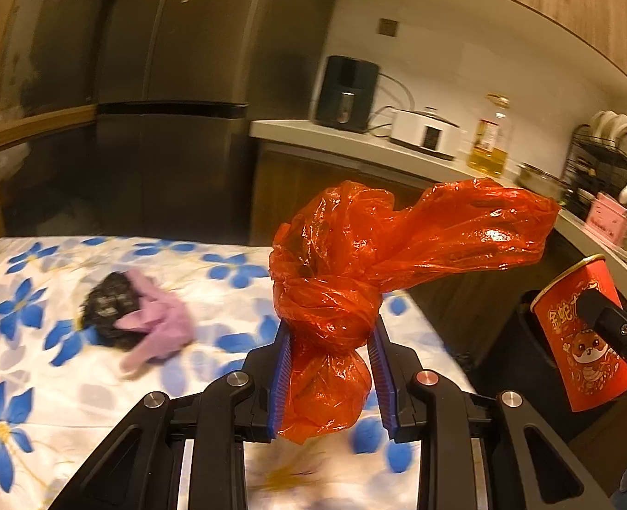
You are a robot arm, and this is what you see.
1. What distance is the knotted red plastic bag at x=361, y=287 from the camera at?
10.0 centimetres or so.
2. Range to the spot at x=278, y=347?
Maybe 9.3 centimetres.
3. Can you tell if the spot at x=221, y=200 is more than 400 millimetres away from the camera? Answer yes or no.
Yes.
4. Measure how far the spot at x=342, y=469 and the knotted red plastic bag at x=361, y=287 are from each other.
Best guess: 16.5 centimetres.
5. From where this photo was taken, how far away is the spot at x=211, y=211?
The camera is 82.1 centimetres from the spot at x=211, y=211.
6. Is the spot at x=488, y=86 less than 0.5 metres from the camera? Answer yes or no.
No.
